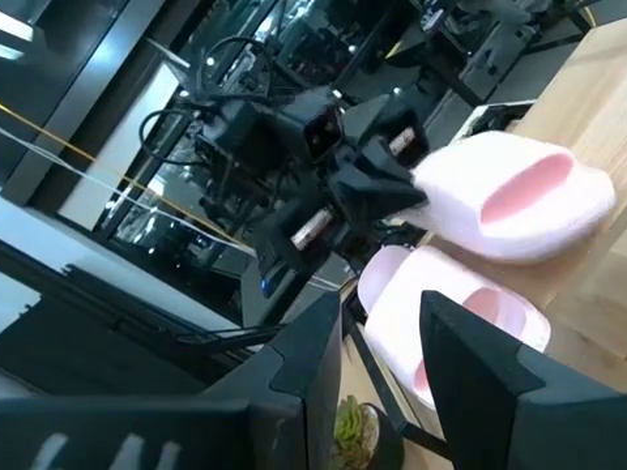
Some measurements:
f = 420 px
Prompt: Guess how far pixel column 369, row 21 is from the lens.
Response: 363.2 centimetres

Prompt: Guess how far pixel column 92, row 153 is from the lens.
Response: 344.9 centimetres

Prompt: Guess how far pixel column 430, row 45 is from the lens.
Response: 224.6 centimetres

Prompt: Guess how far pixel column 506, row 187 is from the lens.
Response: 26.8 centimetres

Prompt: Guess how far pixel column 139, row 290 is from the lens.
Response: 364.2 centimetres

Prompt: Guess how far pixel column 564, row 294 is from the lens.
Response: 26.8 centimetres

